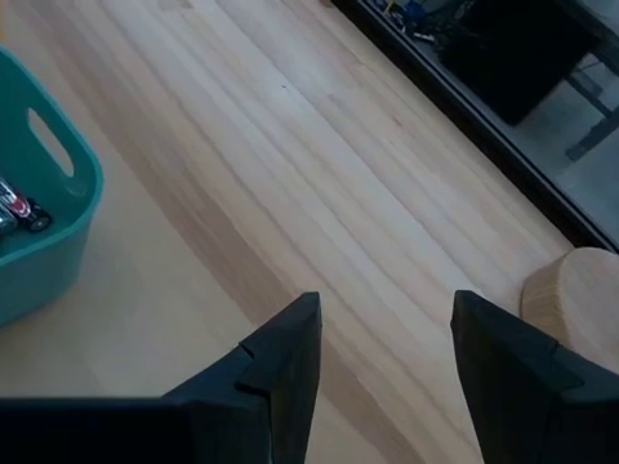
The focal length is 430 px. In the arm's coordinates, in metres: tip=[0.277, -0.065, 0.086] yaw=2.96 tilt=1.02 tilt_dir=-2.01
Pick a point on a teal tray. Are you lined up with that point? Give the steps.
Teal tray: at (47, 245)
Where the gripper would land if it went straight down: (274, 401)
Error right in the picture ~ -0.090 m
Error up in the picture ~ 0.024 m
Picture right, in the arm's axes = (cos(yaw), sin(yaw)) = (cos(2.96), sin(2.96)) = (-0.984, 0.181)
Picture up, in the arm's axes = (-sin(yaw), cos(yaw)) = (-0.181, -0.984)
Move = error right * picture right + error up * picture up = -0.090 * (-0.984, 0.181) + 0.024 * (-0.181, -0.984) = (0.084, -0.040) m
New position = tip + move = (0.277, -0.065) + (0.084, -0.040) = (0.361, -0.105) m
Length of the move = sqrt(0.084**2 + (-0.040)**2) = 0.093 m
Lined up (within 0.02 m)? 0.093 >= 0.02, so no
